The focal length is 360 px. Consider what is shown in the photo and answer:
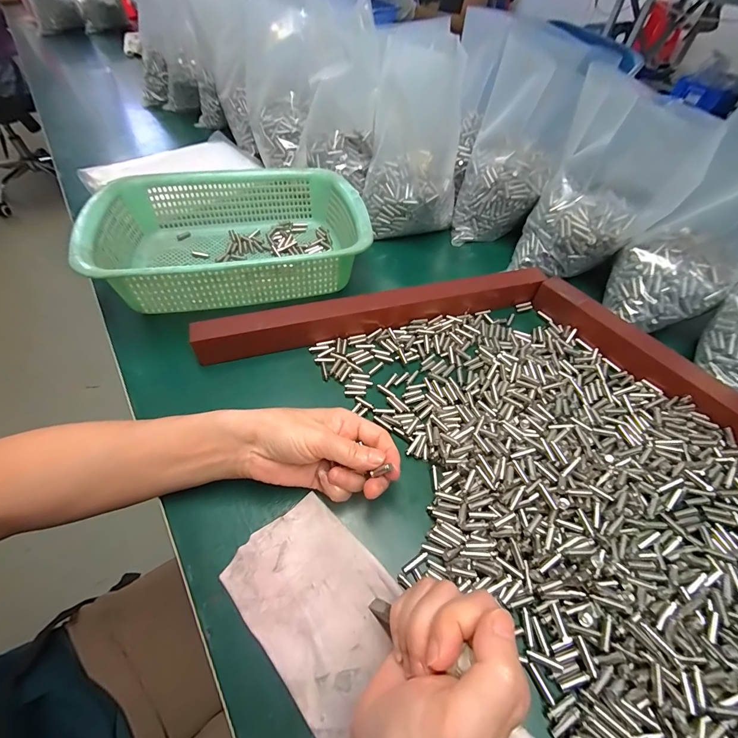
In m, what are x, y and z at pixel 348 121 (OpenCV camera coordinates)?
(-0.029, -0.345, 0.489)

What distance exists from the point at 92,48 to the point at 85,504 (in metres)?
1.556

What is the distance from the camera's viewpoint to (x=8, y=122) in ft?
5.292

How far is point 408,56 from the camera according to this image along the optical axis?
0.407m

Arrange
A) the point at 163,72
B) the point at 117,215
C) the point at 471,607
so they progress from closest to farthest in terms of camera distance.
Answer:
1. the point at 471,607
2. the point at 117,215
3. the point at 163,72

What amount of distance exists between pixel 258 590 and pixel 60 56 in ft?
5.838

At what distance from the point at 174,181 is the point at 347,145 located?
23.9cm

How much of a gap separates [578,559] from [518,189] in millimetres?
423

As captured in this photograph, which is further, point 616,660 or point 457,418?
point 457,418

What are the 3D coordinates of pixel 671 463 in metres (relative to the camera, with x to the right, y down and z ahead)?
(0.263, 0.081, 0.314)

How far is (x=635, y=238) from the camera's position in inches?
15.64

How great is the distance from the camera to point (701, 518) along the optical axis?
28.9 cm

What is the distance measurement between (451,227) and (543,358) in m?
0.262

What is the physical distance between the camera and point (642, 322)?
398 mm

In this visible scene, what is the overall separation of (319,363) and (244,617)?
0.721ft

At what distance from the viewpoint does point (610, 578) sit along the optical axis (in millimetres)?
254

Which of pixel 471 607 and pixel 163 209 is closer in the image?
pixel 471 607

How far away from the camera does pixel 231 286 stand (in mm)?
368

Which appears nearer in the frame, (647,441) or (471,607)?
(471,607)

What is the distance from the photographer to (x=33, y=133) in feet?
5.748

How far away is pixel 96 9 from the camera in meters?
1.079

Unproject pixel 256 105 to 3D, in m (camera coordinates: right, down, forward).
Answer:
(-0.182, -0.428, 0.566)

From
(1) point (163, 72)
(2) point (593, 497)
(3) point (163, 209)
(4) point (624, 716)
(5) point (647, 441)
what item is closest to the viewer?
(4) point (624, 716)
